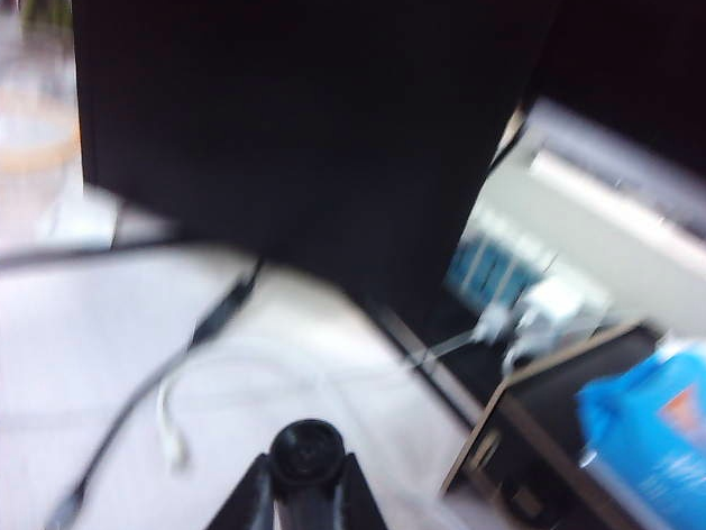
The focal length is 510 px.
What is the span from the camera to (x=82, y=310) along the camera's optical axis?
0.448 metres

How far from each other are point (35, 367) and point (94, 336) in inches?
1.95

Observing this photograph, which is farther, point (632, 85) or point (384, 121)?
point (384, 121)

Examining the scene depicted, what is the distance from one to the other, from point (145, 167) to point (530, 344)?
0.414m

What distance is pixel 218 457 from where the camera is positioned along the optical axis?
14.45 inches

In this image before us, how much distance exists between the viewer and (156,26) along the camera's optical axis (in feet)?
1.301

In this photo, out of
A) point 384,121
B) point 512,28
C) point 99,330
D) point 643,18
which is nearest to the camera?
point 643,18

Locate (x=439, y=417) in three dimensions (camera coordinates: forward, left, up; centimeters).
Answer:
(44.9, -7.6, -13.4)

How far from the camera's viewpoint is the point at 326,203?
1.439ft

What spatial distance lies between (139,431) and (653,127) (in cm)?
38.6

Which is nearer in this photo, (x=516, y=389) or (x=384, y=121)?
(x=516, y=389)

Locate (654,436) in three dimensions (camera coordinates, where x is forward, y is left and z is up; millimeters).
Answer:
(263, -156, -88)

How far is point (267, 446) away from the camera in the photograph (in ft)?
1.254

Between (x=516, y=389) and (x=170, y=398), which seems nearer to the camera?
(x=516, y=389)

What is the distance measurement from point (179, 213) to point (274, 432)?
23.7 cm

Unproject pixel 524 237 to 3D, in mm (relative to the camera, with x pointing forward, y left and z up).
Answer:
(549, -185, 30)

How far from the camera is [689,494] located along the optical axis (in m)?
0.250

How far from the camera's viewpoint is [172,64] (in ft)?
1.352

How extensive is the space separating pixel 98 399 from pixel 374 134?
28.6cm

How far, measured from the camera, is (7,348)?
39.7 centimetres

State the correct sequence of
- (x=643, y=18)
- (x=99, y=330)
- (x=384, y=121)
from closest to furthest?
(x=643, y=18) → (x=384, y=121) → (x=99, y=330)

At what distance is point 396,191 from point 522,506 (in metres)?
0.237

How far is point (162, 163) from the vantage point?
0.474 m
